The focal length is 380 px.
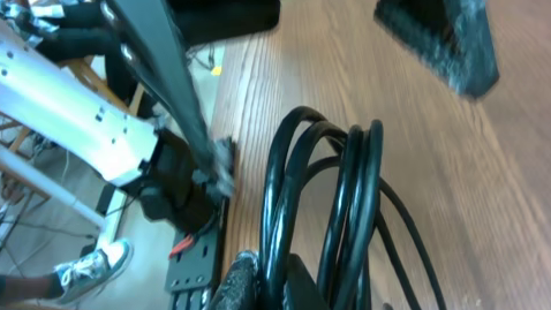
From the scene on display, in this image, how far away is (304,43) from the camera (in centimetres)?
74.2

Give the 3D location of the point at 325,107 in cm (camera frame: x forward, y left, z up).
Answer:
(60.0, -8.1, 7.6)

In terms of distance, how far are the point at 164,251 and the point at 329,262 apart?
168.8cm

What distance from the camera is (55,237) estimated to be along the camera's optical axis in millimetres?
2239

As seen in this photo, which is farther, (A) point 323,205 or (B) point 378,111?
(B) point 378,111

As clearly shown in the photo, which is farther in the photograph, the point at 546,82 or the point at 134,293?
the point at 134,293

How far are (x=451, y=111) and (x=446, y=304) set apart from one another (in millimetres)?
253

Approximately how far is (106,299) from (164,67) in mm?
1801

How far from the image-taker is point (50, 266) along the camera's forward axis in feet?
6.89

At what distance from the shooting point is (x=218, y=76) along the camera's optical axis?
0.80 metres

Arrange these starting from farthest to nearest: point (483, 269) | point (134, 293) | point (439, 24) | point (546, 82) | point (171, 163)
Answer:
point (134, 293)
point (546, 82)
point (171, 163)
point (483, 269)
point (439, 24)

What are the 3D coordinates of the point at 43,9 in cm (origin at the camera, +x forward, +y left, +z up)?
(195.4, 124.0, 77.5)

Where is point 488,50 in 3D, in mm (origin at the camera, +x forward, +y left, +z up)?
(124, -73, 36)

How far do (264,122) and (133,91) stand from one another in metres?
1.85

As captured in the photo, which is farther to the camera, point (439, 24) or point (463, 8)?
point (439, 24)

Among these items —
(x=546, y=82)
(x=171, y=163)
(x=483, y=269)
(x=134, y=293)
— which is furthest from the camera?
(x=134, y=293)

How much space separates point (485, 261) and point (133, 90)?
2.22 meters

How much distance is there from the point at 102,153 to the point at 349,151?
333 mm

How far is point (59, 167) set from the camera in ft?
8.60

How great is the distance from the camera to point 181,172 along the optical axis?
0.43 metres

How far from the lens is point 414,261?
397 millimetres

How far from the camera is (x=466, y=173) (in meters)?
0.43

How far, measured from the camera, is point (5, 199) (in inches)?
111.25
